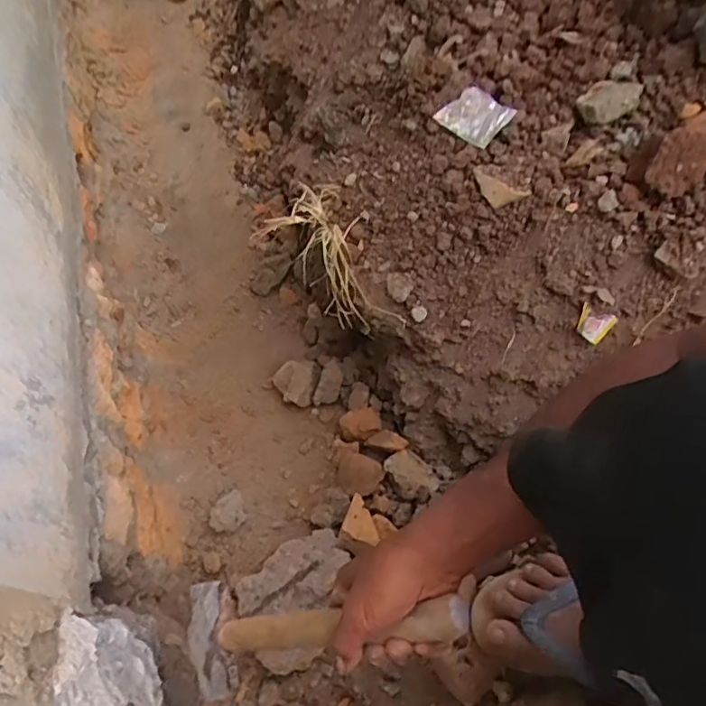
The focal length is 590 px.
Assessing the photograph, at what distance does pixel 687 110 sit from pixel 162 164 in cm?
89.6

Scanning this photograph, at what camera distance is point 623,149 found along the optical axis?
2.034 feet

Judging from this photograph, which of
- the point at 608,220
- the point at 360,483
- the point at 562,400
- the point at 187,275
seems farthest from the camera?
the point at 187,275

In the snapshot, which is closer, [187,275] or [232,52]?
[187,275]

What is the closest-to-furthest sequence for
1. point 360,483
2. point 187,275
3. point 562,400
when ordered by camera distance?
1. point 562,400
2. point 360,483
3. point 187,275

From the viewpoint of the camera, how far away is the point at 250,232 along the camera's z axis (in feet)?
3.373

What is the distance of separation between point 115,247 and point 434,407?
23.09 inches

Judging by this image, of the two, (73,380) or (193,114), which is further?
(193,114)

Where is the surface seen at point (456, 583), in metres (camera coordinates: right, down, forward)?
(0.079, 0.177, 0.456)

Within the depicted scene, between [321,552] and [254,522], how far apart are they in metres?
0.109

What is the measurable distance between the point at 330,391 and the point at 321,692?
1.180ft

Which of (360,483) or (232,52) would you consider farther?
(232,52)

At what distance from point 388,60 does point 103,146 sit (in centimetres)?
60.9

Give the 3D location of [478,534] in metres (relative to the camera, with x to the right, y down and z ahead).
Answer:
(0.094, 0.136, 0.446)

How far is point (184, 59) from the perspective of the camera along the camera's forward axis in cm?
134.0

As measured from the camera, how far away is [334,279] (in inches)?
28.78

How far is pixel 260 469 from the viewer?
2.643 ft

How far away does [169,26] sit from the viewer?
1.414 metres

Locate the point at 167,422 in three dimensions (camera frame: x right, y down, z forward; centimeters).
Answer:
(-26.2, 9.8, 84.0)

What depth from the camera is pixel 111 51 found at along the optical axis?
4.417 feet

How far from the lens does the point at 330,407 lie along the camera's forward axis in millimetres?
821

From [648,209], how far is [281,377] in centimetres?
49.8

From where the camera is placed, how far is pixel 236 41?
4.306 feet
